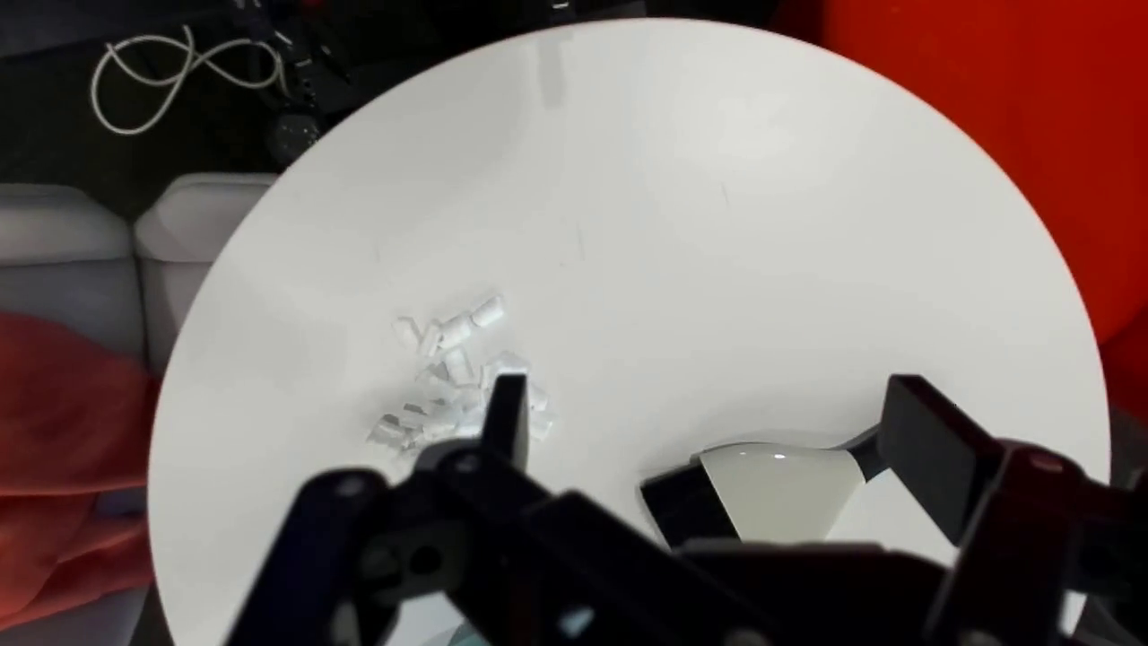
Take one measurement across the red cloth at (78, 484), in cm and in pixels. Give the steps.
Real size ≈ 29.8 cm
Edges: (78, 336), (78, 605)
Apparent size = 605 - 336 = 269 px
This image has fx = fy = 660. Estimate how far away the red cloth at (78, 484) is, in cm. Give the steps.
Distance = focal length × real size / apparent size = 660 × 29.8 / 269 = 73.1 cm
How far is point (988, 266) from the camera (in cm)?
59.5
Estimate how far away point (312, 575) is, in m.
0.088
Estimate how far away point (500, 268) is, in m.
0.575
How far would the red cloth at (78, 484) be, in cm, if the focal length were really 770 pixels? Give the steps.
Distance = focal length × real size / apparent size = 770 × 29.8 / 269 = 85.3 cm
